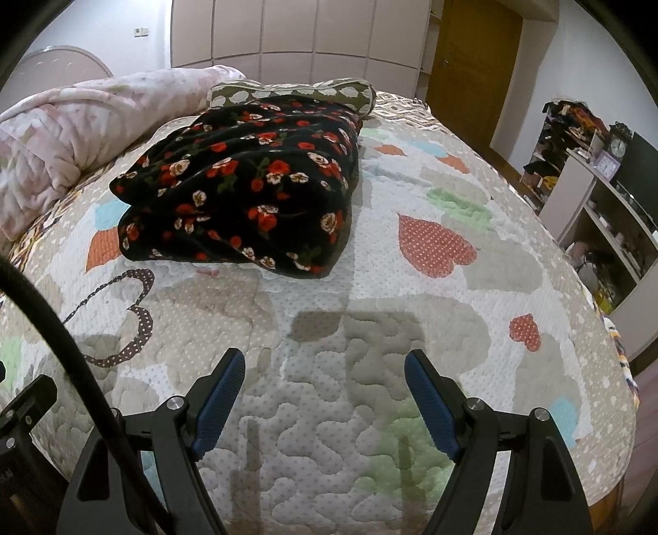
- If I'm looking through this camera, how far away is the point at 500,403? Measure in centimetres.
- The range from the camera to the point at 500,403 is 14.2 cm.
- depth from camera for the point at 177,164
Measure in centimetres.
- The distance between the lens and the point at 177,164 is 16.6 cm.
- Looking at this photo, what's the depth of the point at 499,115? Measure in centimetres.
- From the viewpoint of this photo, the point at 499,115 is 197.7 cm away.
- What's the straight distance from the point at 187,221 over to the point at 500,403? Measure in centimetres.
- Measured in 3D, the distance from the point at 187,221 to the point at 500,403 is 29.1 cm.
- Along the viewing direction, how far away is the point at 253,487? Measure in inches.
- Measured from the camera, the point at 253,487 is 4.1 in away.
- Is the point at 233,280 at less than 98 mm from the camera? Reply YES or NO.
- NO
